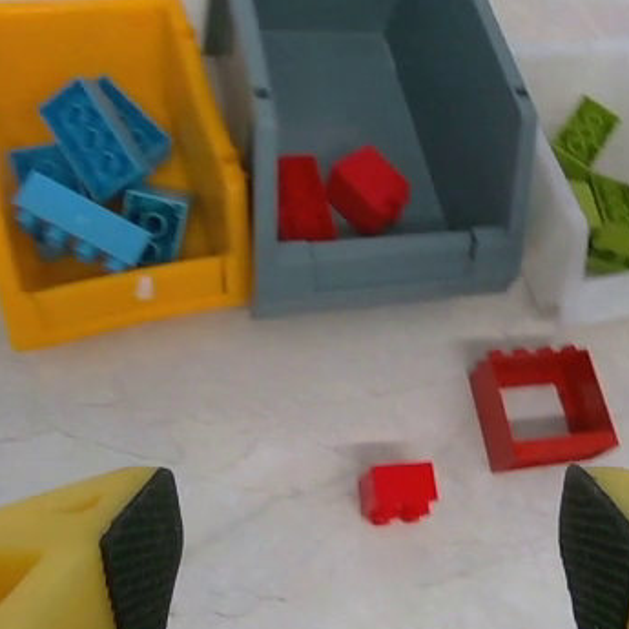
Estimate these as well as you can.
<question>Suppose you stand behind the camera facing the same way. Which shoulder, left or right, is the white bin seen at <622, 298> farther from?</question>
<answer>left</answer>
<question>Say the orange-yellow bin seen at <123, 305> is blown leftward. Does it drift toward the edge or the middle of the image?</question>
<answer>the edge</answer>
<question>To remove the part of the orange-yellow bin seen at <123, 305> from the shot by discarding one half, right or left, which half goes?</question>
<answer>left</answer>
